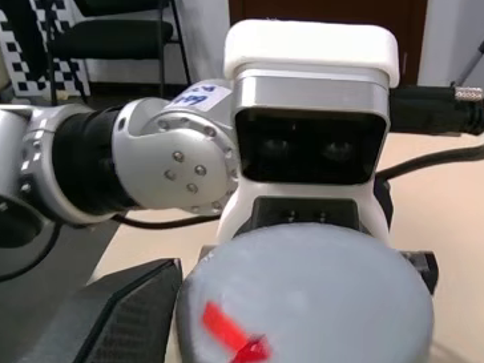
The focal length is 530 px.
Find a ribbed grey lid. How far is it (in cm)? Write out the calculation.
Pixel: (335, 299)
Edges: (179, 329), (431, 309)
Apparent size = √((431 − 179)² + (329 − 309)²) = 253 px
True size ≈ 4.6 cm
Distance from the camera = focal length × true size ÷ apparent size = 530 × 4.6 ÷ 253 = 9.6 cm
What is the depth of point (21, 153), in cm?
27.1
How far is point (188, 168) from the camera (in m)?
0.243
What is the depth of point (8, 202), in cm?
26.7
